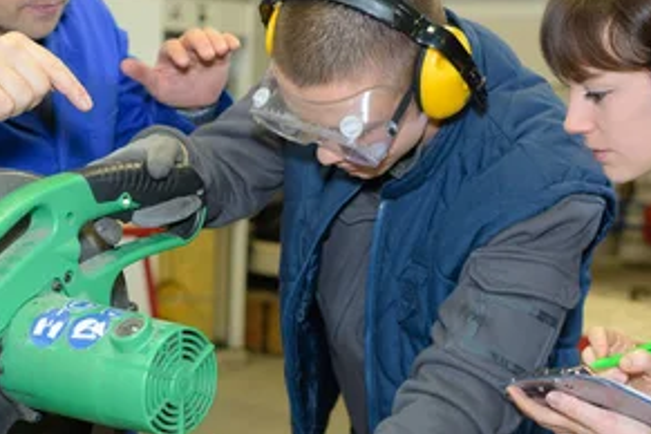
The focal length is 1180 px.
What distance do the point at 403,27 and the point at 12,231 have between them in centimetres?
48

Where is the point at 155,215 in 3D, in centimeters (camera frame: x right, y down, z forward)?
(-20, 0, 138)

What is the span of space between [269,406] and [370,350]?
13.2ft

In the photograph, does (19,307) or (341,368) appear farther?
(341,368)

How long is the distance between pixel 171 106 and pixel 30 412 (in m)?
0.76

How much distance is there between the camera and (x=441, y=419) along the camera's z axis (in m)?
1.24

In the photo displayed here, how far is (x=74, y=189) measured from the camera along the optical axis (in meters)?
1.19

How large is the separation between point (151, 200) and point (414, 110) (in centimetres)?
33

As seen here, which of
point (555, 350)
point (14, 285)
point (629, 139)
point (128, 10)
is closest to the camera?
point (14, 285)

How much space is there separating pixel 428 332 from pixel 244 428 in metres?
3.69

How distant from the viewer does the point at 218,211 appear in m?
1.58

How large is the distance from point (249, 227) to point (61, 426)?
5.22 m

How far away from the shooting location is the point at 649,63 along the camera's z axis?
50.9 inches

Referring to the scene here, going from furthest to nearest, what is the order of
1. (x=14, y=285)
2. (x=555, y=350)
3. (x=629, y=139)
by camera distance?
(x=555, y=350) → (x=629, y=139) → (x=14, y=285)

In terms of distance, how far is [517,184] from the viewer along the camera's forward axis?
1.39 m

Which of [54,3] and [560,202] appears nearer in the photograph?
[560,202]

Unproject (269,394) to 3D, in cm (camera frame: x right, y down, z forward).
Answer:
(-27, 86, 567)

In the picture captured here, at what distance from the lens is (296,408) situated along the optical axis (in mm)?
1725

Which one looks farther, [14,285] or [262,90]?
[262,90]

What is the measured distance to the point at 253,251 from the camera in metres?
6.57

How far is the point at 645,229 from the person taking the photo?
670 cm

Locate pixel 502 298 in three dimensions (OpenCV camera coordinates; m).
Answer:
(0.19, 0.09, 1.31)
